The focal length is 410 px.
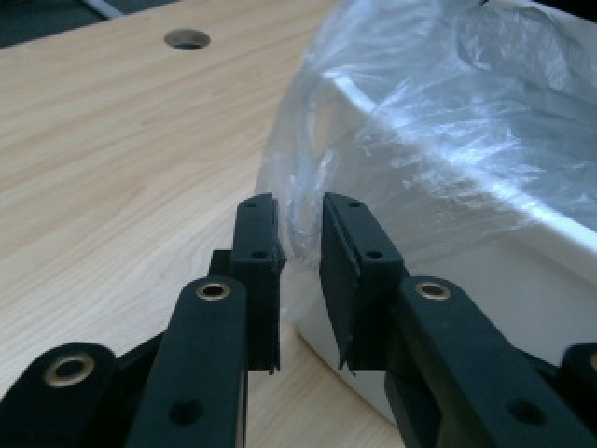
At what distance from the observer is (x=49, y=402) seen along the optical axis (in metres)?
0.051

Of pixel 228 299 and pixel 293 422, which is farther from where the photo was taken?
pixel 293 422

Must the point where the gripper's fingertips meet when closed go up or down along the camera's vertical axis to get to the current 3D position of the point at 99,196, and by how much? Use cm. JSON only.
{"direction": "up", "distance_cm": 2.1}

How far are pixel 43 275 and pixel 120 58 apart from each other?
257 millimetres

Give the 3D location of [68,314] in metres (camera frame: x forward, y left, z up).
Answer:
(0.215, 0.128, -0.050)

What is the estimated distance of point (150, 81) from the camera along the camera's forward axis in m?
0.373

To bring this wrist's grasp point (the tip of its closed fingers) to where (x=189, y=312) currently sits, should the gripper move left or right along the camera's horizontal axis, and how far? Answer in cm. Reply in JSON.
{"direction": "left", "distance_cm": 1.9}

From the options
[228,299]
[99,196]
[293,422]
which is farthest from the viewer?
[99,196]

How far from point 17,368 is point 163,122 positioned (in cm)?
21.7

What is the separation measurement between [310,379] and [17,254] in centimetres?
18.9

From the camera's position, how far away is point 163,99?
35.6 cm

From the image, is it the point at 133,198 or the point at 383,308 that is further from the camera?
the point at 133,198

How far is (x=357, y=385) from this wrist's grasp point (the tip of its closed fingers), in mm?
133

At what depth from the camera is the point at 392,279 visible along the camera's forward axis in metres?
0.080

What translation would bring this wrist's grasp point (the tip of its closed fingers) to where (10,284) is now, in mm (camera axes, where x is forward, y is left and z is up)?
(108, 167, -33)

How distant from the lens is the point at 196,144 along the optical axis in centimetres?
32.4

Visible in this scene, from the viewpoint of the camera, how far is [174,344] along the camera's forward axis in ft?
0.196

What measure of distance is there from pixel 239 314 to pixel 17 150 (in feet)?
1.012

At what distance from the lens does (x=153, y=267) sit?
0.244m

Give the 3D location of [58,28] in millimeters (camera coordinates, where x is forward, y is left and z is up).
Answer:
(1683, 1049, 854)

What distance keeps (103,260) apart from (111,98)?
0.584 feet

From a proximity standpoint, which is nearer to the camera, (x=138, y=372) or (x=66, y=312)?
(x=138, y=372)

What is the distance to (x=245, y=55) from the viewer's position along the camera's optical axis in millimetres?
430

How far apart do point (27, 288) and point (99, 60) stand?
261mm

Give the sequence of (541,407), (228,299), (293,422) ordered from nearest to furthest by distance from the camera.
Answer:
(541,407) < (228,299) < (293,422)

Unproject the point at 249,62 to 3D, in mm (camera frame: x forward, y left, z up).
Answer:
(422, 52, 169)

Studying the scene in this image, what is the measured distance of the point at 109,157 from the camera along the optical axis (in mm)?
299
